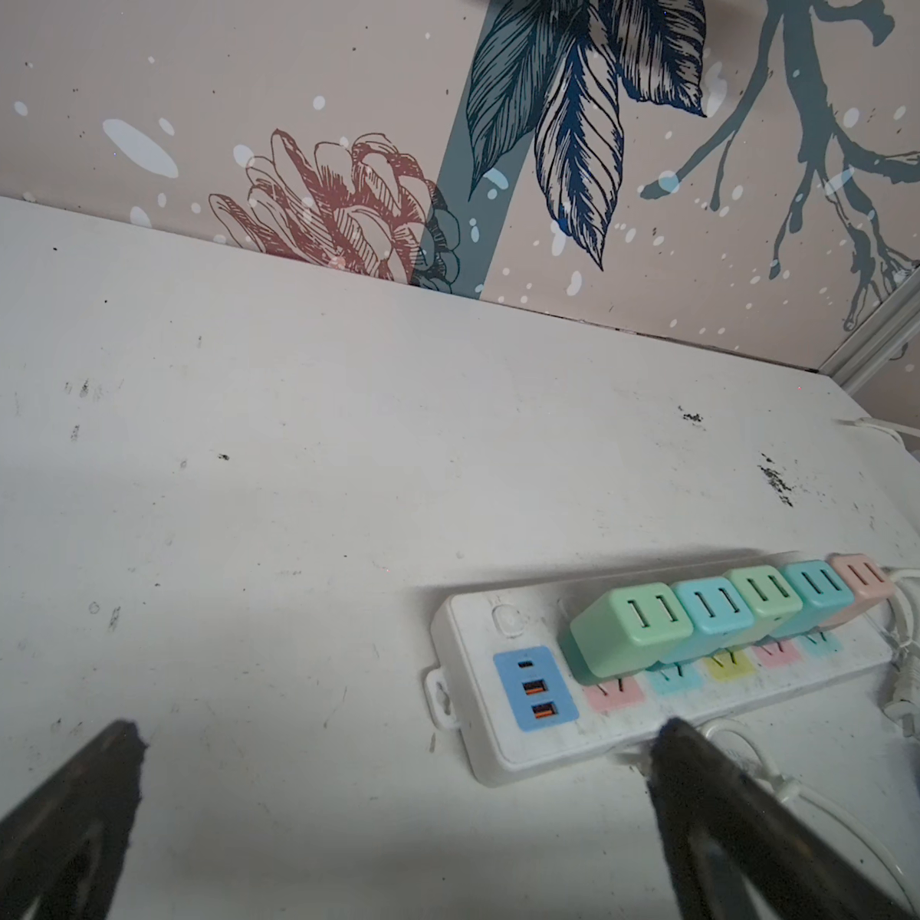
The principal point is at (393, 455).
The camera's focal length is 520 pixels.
Query: Estimate the position of the blue square socket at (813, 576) with respect to the gripper's fingertips: three numbers x, y, z in metres, camera axes x right, y up, z backward.
Result: (0.232, -0.015, -0.190)
Query: xyz of the power strip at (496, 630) relative to the camera, in metres, axes x right, y up, z backward.
Result: (0.052, -0.085, -0.258)
